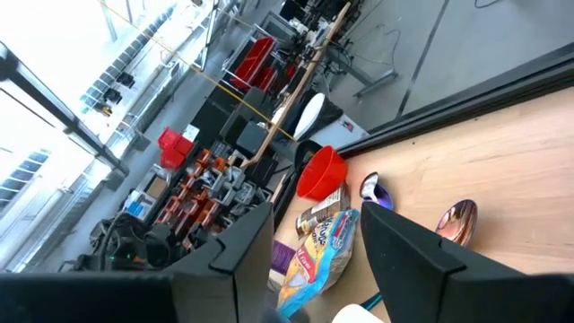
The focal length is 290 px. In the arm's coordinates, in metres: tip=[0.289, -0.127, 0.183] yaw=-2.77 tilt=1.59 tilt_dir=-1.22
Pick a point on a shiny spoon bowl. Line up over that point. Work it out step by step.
Shiny spoon bowl: pixel (457, 222)
Spot straight below the gripper: below the image
Offset right in the image ≈ 0.010 m
Offset up in the image ≈ 0.125 m
Image right, in the arm's axes = (cos(yaw), sin(yaw)) = (cos(-2.77), sin(-2.77)) = (-0.932, -0.363)
Image up, in the arm's axes = (-sin(yaw), cos(yaw)) = (0.363, -0.932)
Move = offset right × image right + offset up × image up = 0.010 × (-0.932, -0.363) + 0.125 × (0.363, -0.932) = (0.036, -0.120) m
Target = tip + move = (0.289, -0.127) + (0.036, -0.120) = (0.325, -0.247) m
Distance to move = √(0.036² + (-0.120)²) = 0.125 m
Lined up already (within 0.02 m)? 0.125 ≥ 0.02, so no
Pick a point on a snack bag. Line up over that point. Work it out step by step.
Snack bag: pixel (319, 261)
Spot straight below the gripper: below the image
Offset right in the image ≈ -0.123 m
Offset up in the image ≈ 0.183 m
Image right, in the arm's axes = (cos(yaw), sin(yaw)) = (cos(-2.77), sin(-2.77)) = (-0.932, -0.363)
Image up, in the arm's axes = (-sin(yaw), cos(yaw)) = (0.363, -0.932)
Move = offset right × image right + offset up × image up = -0.123 × (-0.932, -0.363) + 0.183 × (0.363, -0.932) = (0.181, -0.126) m
Target = tip + move = (0.289, -0.127) + (0.181, -0.126) = (0.470, -0.253) m
Distance to move = √(0.181² + (-0.126)²) = 0.221 m
Lined up already (within 0.02 m)? 0.221 ≥ 0.02, so no
